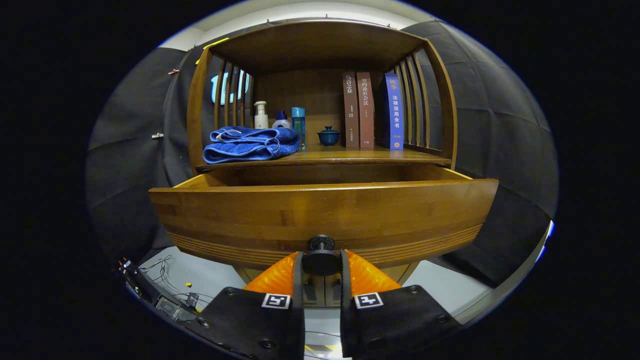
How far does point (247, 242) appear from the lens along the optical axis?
0.17m

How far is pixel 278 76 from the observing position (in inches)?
20.08

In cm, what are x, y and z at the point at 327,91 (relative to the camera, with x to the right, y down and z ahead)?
(1.3, -42.2, 53.4)

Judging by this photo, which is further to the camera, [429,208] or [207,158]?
[207,158]

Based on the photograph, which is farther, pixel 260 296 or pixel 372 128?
pixel 372 128

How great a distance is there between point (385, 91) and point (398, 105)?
73 mm

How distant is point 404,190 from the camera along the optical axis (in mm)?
162

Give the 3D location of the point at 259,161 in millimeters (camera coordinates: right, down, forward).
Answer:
(-119, -53, 280)

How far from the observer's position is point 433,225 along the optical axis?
176mm

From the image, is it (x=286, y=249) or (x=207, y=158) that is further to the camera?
(x=207, y=158)

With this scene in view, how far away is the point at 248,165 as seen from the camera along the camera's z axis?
11.06 inches

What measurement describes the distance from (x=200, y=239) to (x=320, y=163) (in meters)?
0.24

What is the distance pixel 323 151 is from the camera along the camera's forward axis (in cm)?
38.9

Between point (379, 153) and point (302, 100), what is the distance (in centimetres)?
42.8

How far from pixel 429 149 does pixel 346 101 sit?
0.886 feet

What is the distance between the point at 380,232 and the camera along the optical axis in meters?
0.18

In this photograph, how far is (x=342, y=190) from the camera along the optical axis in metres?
0.16

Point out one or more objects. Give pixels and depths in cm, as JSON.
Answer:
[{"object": "drawer knob", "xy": [321, 257], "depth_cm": 13.1}]
